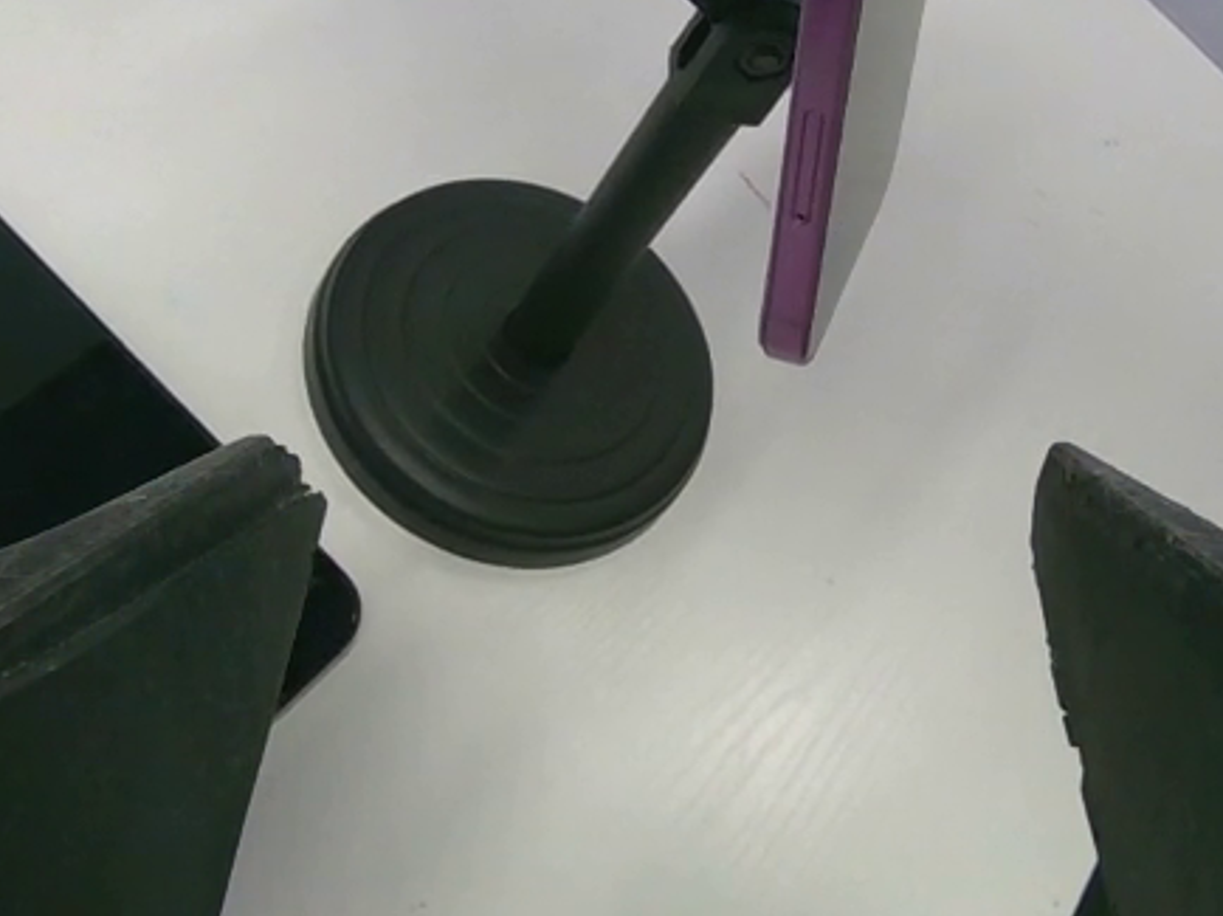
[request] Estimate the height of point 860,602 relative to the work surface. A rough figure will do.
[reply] 0 millimeters
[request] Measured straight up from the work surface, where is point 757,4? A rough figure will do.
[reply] 153 millimeters
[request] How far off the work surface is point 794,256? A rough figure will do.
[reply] 155 millimeters
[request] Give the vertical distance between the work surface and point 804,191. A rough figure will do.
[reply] 164 millimeters
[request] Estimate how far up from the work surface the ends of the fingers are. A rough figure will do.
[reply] 164 millimeters
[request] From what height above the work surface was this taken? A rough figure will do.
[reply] 288 millimeters
